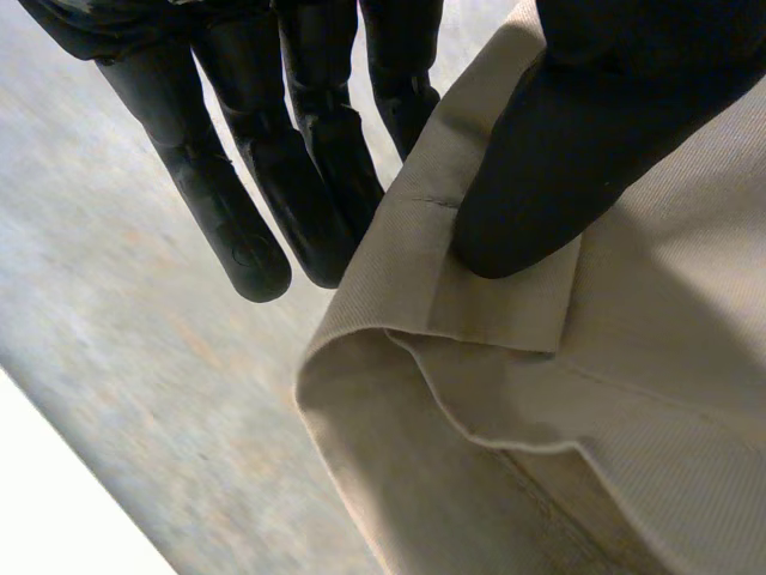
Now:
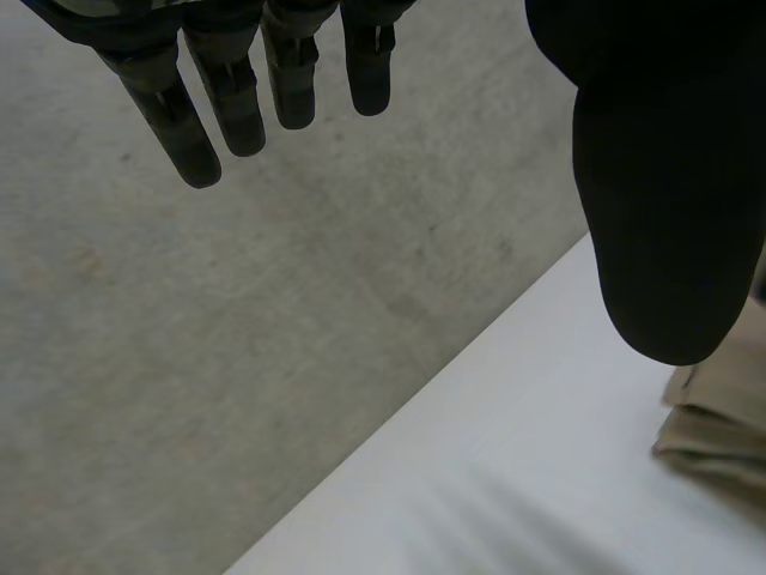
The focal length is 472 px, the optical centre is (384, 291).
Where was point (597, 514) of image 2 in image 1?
out of view
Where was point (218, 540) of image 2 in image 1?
out of view
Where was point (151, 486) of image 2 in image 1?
out of view
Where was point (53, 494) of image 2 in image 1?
out of view
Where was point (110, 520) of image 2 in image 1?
out of view
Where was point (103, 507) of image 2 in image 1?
out of view
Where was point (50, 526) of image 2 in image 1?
out of view
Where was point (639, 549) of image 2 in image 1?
out of view
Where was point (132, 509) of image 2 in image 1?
out of view
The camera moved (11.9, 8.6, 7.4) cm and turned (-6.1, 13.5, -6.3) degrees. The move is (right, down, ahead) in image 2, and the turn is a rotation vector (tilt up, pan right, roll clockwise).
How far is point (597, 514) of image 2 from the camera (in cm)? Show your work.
Same point in image 1: out of view, so can't triangulate
Depth ≈ 29.7 cm
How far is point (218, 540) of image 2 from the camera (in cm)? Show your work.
Same point in image 1: out of view, so can't triangulate
Depth ≈ 60.2 cm
